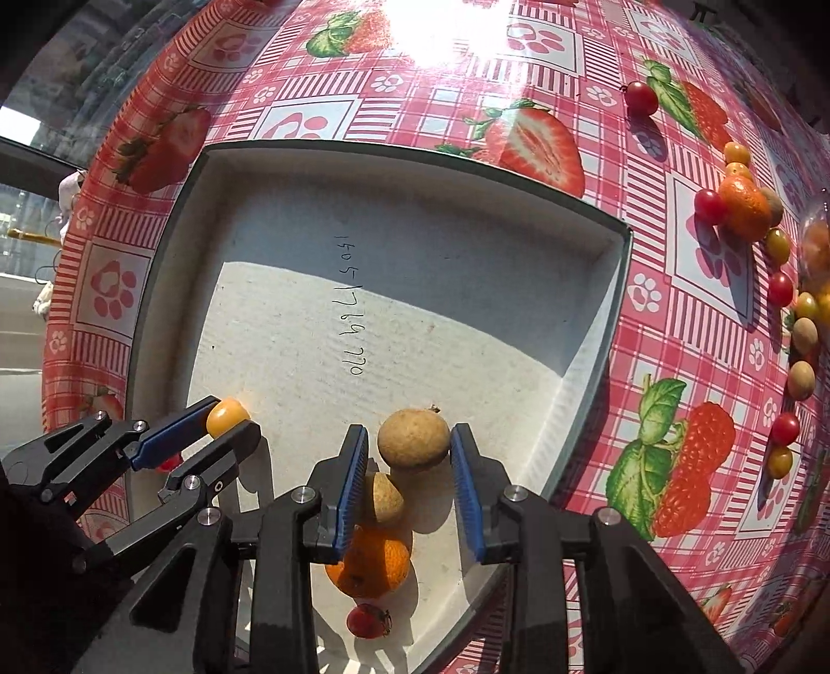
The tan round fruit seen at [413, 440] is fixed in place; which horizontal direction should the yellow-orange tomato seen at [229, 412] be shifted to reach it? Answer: Right
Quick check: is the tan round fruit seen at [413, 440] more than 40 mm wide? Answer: No
